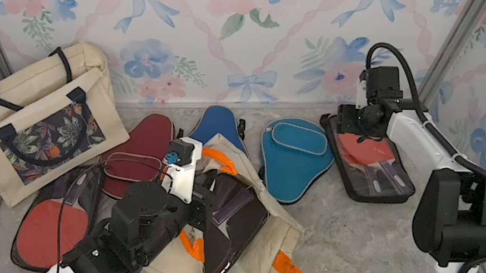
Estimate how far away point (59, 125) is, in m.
1.024
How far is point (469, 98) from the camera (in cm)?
104.2
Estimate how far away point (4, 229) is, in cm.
98.0
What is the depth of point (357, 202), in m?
1.026
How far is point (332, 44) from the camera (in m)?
1.106
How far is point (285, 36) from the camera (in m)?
1.087
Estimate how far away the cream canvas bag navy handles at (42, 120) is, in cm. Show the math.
Endpoints: (13, 74), (71, 166)
Physical size ≈ 26.1 cm
Apparent size = √((71 - 13)² + (166 - 74)²) = 109 px
Focal length ≈ 410 px
Depth = focal length × physical size / apparent size = 410 × 26.1 / 109 = 98.2 cm
